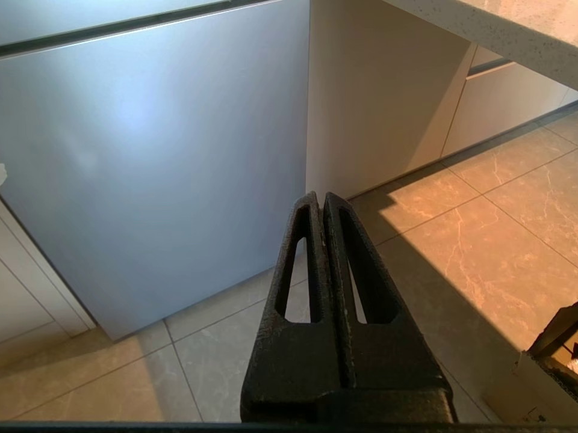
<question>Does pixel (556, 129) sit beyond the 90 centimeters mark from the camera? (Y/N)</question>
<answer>Y</answer>
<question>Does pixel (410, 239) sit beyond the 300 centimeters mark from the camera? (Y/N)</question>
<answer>N</answer>
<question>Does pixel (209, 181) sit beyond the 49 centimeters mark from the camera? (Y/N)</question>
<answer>Y</answer>
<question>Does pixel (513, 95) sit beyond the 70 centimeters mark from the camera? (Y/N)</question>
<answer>Y</answer>
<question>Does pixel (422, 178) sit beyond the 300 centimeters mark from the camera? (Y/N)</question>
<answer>N</answer>
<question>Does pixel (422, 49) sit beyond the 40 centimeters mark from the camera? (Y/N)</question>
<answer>Y</answer>
